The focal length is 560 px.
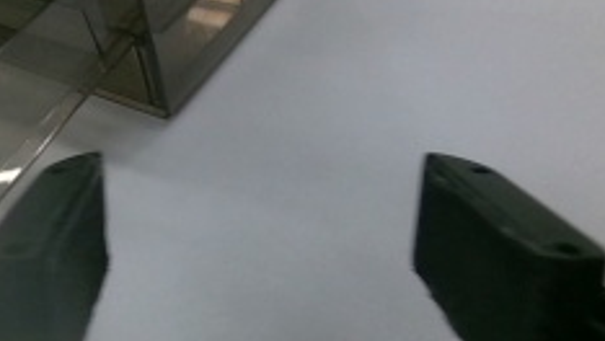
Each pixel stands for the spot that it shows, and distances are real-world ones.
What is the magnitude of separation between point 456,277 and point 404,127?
4.30 inches

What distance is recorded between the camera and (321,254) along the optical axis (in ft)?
0.534

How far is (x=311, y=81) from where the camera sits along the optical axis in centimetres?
21.1

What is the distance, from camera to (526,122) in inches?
7.71

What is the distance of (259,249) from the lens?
0.538 ft

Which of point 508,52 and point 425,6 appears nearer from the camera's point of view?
point 508,52

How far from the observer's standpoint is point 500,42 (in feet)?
0.732

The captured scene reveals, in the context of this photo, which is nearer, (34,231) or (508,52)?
(34,231)

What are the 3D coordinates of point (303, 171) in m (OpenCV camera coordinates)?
(0.000, 0.000, 0.183)

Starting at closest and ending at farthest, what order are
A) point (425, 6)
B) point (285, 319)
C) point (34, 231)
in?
point (34, 231), point (285, 319), point (425, 6)

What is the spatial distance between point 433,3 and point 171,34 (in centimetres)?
11.6

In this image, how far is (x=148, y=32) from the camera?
16.7 centimetres

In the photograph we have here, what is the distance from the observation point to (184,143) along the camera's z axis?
191mm

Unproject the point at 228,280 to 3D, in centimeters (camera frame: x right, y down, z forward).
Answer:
(-2.1, 3.1, 15.7)

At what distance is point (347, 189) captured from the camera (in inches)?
7.01

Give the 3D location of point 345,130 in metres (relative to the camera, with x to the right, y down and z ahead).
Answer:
(0.014, -0.014, 0.194)

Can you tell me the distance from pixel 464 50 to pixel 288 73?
0.066 m

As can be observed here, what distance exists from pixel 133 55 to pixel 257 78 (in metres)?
0.052

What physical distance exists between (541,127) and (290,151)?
8.0cm

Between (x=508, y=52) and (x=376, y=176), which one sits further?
(x=508, y=52)

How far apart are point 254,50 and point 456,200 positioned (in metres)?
0.152

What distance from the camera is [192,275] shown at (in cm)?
15.8

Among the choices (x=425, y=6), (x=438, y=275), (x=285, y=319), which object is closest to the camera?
(x=438, y=275)
